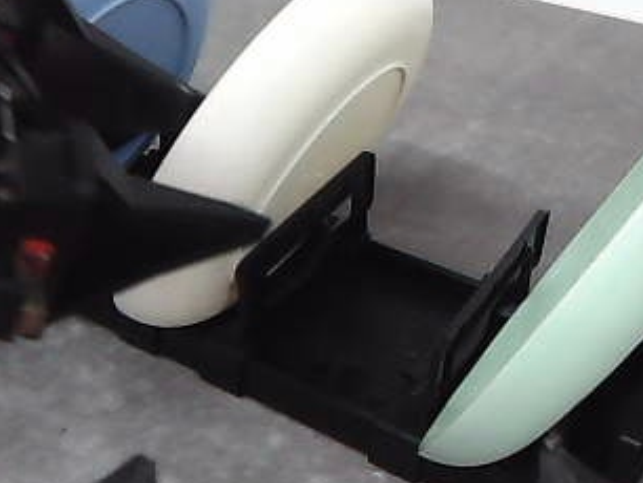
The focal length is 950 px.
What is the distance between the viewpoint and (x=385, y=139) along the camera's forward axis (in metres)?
0.609

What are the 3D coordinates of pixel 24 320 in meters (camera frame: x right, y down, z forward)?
(-0.094, 0.025, 0.302)

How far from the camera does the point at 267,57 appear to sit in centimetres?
32.8

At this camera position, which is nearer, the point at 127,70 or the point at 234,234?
the point at 234,234

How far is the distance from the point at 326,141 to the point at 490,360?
0.114 m

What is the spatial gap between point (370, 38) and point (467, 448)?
0.154m

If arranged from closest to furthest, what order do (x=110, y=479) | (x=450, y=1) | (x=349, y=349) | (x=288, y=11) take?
(x=110, y=479)
(x=288, y=11)
(x=349, y=349)
(x=450, y=1)

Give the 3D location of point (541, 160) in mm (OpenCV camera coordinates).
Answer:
(136, -50, 585)

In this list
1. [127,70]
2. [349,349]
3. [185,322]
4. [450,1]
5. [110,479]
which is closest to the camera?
[110,479]

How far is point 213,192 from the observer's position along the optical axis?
1.114 ft

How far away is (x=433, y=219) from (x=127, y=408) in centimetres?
20.7

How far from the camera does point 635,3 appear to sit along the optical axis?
728mm

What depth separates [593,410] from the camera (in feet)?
1.171

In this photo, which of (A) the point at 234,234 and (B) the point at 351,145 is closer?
(A) the point at 234,234

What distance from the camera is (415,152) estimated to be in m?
0.597

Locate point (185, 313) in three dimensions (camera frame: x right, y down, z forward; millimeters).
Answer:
(-57, 30, 397)

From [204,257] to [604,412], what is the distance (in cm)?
16.2

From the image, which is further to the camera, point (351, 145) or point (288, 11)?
point (351, 145)

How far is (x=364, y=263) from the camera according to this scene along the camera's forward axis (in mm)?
494

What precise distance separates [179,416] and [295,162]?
139 mm

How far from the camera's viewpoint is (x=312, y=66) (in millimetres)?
337

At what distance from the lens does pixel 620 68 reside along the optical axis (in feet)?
2.210
